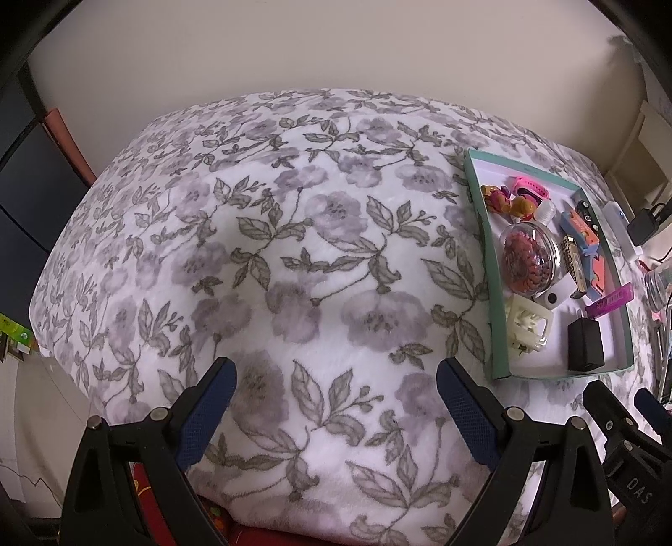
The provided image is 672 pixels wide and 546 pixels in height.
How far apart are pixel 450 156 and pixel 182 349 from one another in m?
0.42

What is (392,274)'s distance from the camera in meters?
0.24

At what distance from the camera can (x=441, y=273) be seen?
0.786 ft

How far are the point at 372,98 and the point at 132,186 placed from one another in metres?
0.51

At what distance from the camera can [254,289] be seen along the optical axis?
0.25 m

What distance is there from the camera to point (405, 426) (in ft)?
0.60

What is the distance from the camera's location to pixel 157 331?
0.23 metres

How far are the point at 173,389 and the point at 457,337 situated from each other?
275mm

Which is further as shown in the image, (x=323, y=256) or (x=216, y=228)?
(x=216, y=228)

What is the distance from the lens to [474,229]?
26.0 centimetres

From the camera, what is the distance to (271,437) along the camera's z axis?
18.5 cm

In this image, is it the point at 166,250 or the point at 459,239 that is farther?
the point at 166,250

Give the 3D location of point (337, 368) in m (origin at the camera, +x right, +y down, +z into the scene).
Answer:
(0.002, 0.066, 0.209)

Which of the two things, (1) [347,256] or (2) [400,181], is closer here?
(1) [347,256]

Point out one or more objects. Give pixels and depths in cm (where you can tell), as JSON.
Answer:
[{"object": "teal-rimmed box lid", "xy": [492, 264], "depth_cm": 21.6}, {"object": "floral blanket", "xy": [293, 251], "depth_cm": 26.2}, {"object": "bead jar", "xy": [526, 256], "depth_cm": 18.1}, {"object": "black charger", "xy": [584, 344]}]

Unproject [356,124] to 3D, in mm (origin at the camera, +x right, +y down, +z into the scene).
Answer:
(34, -262, 352)

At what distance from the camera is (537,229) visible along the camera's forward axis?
0.574 feet

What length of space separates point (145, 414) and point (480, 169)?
518 millimetres
